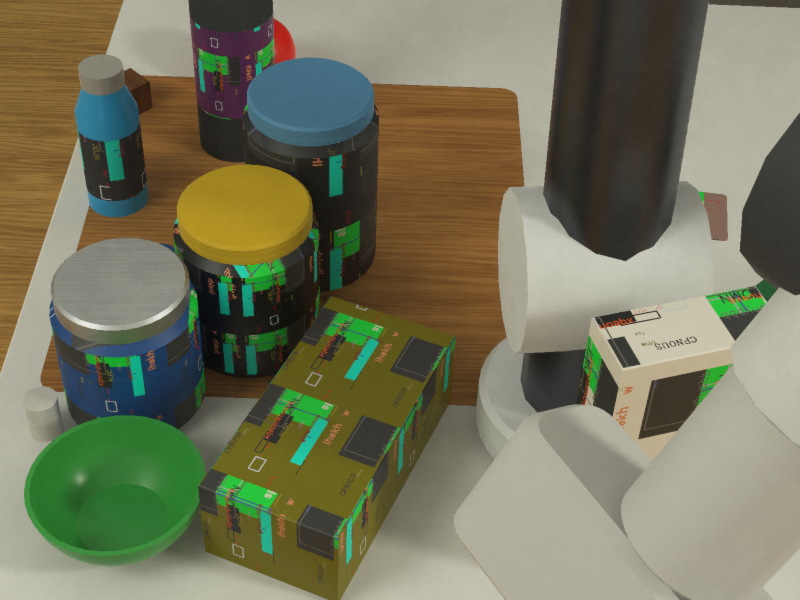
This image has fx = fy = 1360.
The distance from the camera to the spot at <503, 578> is 53 cm.
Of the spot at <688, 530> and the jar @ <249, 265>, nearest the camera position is the spot at <688, 530>.
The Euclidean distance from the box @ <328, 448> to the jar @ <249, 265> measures 13 cm.
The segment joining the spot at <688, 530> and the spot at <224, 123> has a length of 63 cm.
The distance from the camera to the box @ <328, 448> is 76 cm.
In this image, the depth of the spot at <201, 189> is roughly 84 cm.
